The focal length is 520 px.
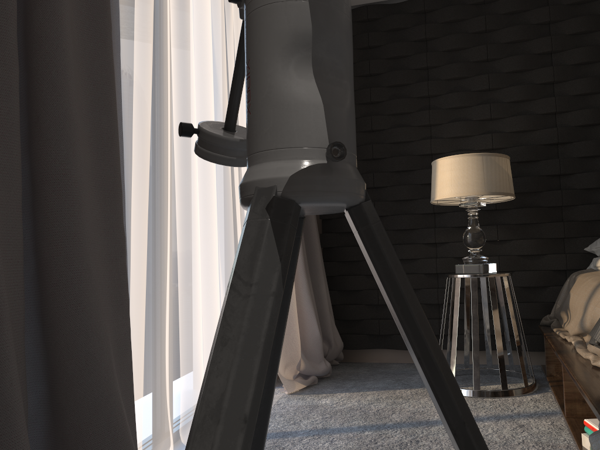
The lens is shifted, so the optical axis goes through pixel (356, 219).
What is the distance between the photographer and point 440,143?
3441mm

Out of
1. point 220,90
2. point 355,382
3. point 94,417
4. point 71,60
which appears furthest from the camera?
point 355,382

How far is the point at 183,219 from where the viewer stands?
66.2 inches

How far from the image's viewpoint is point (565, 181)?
10.7 ft

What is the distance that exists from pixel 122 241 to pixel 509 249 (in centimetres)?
270

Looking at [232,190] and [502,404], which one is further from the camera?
[502,404]

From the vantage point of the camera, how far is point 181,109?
1.70 m

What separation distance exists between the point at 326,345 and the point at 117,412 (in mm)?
2447

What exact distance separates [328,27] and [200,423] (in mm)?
292

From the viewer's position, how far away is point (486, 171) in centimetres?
269

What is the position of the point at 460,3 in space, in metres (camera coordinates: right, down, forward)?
(0.71, -1.47, 3.50)

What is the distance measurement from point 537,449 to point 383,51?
2698mm

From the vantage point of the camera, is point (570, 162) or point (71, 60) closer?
point (71, 60)

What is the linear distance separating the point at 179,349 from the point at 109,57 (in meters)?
0.96

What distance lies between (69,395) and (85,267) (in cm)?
21

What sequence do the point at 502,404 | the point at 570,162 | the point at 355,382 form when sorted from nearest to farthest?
the point at 502,404 → the point at 355,382 → the point at 570,162

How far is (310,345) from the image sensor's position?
2.95 metres

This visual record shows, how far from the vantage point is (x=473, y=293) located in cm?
268

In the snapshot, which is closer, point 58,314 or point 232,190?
point 58,314

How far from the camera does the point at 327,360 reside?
3.28 meters

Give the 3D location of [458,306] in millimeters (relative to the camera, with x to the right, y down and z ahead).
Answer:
(534, 456, 2707)

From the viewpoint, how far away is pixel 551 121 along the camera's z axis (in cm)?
330

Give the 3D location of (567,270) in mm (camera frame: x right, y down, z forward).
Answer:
(1317, 316, 3221)
